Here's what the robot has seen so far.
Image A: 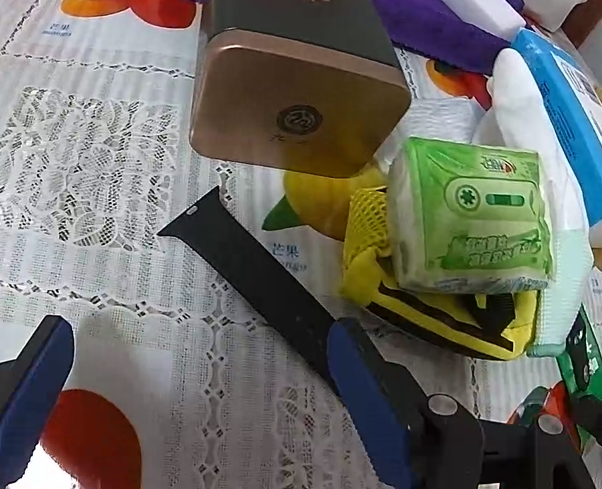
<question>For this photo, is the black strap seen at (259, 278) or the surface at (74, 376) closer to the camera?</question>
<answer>The surface at (74, 376)</answer>
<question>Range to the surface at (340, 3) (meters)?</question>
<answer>0.153 m</answer>
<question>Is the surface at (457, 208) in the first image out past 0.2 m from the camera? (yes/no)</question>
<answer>No</answer>
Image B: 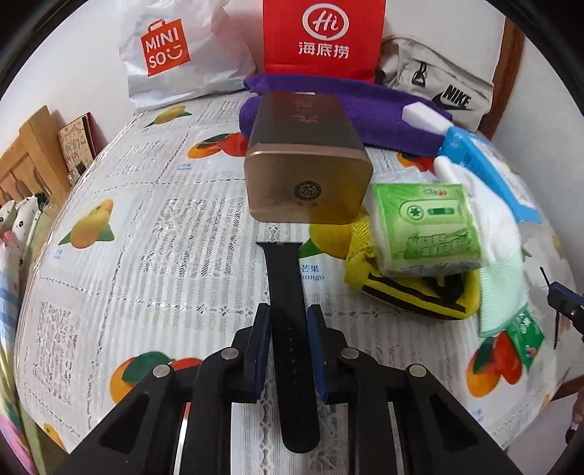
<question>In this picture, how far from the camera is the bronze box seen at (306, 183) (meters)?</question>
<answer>0.137 m</answer>
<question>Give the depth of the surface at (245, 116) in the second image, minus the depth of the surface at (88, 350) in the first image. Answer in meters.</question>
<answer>0.086 m</answer>
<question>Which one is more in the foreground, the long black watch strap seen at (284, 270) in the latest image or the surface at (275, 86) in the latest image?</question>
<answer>The long black watch strap seen at (284, 270) in the latest image</answer>
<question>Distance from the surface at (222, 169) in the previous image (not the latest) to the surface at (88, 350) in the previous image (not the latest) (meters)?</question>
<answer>0.093 m</answer>
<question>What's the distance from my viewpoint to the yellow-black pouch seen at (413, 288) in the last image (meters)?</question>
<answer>0.119 m</answer>
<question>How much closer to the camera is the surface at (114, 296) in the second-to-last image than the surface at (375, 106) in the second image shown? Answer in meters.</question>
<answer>0.185 m</answer>
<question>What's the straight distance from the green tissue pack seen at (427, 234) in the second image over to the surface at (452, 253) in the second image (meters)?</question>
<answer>0.020 m</answer>
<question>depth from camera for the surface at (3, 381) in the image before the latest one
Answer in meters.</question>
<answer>0.068 m</answer>
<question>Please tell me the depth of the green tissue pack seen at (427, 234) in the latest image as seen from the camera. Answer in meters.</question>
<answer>0.100 m</answer>
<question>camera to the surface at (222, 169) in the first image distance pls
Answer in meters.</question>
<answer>0.171 m</answer>
